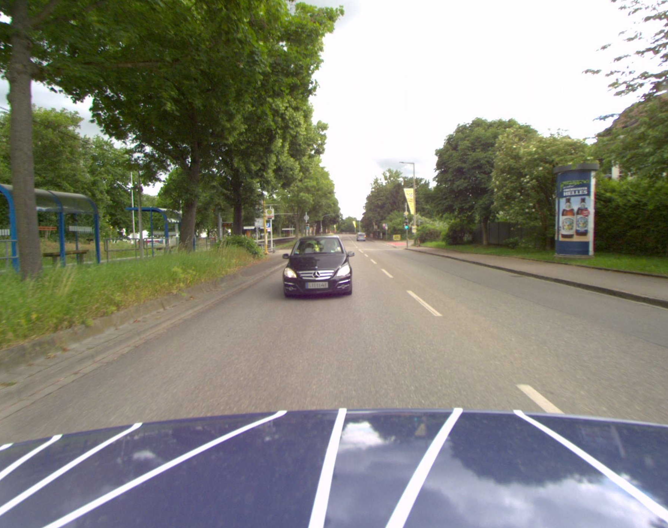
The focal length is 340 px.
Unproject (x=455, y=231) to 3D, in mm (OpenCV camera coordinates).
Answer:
(11645, -3103, 32267)

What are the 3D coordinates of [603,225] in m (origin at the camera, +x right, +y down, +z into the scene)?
(13.11, -1.89, 16.11)

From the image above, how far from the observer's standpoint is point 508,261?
17102mm

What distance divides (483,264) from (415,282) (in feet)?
20.8

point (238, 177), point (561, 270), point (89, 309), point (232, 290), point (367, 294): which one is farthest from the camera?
point (238, 177)

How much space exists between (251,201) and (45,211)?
16.3 metres

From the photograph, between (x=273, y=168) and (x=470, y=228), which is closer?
(x=273, y=168)

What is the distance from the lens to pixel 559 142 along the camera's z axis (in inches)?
586

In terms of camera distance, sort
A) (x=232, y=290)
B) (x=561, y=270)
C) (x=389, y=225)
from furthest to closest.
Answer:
(x=389, y=225) → (x=561, y=270) → (x=232, y=290)

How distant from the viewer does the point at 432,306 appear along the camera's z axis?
7.87m

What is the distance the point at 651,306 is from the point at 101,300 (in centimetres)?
1071

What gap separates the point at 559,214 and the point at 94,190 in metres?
32.2

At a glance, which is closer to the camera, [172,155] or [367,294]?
[367,294]

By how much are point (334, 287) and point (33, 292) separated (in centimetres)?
565

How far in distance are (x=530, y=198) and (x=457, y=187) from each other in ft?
22.4

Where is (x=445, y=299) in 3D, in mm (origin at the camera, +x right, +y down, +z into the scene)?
(2900, 887, 8875)

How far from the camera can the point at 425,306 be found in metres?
7.92

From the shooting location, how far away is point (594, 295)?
8864 mm

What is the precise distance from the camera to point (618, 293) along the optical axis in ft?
27.7

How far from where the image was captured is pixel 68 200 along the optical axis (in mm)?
11100

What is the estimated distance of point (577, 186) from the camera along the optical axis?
44.6 feet

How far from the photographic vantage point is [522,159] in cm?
1679

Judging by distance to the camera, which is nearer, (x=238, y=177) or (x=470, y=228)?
(x=238, y=177)
